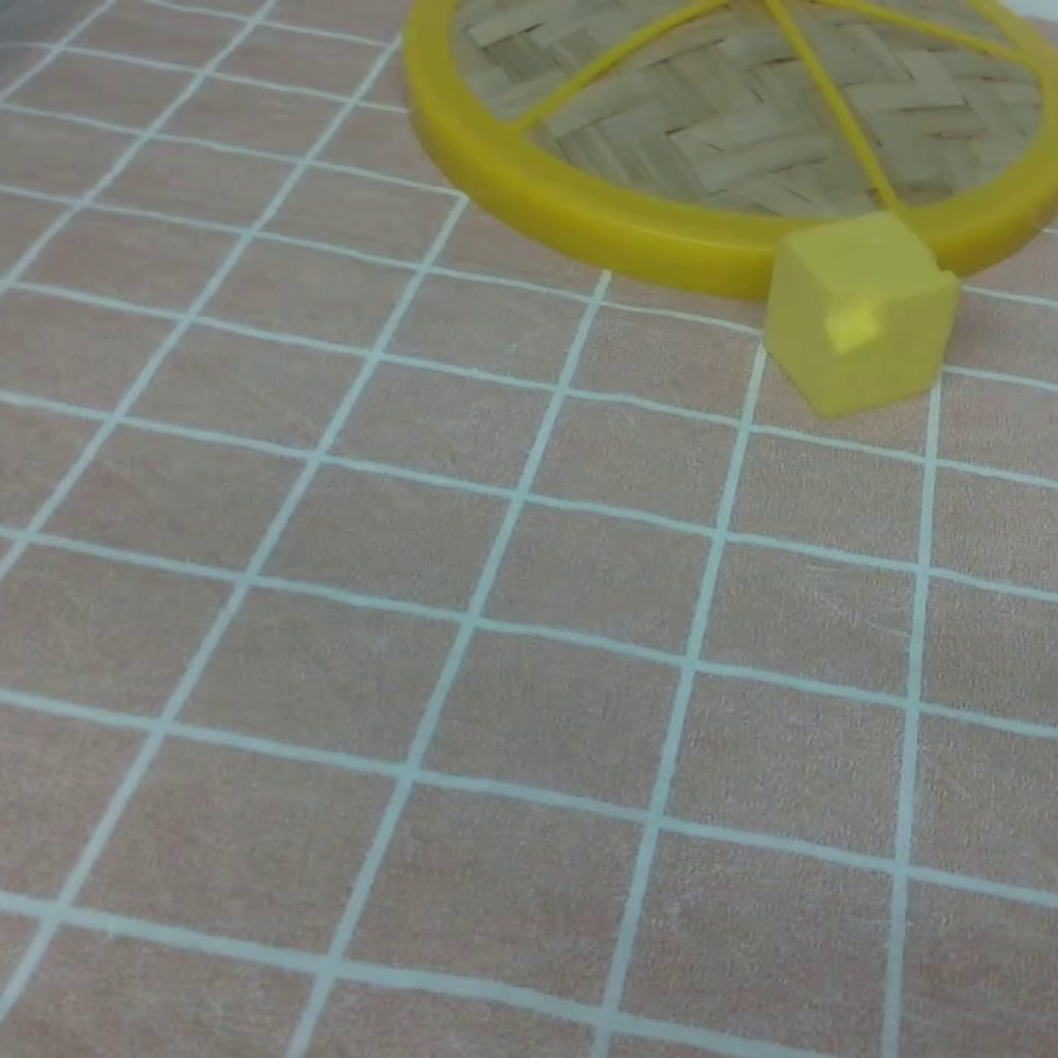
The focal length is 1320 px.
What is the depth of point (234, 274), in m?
0.38
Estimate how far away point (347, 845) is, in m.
0.26
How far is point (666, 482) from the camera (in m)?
0.34
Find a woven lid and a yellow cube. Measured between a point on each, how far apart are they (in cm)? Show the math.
Woven lid: at (701, 127), depth ≈ 42.8 cm
Yellow cube: at (864, 299), depth ≈ 34.5 cm
Difference in the image plane ≈ 8.3 cm
Depth difference = 42.8 − 34.5 = 8.3 cm
Total distance = √(difference in the image plane² + depth difference²) = √(8.3² + 8.3²) = 11.7 cm
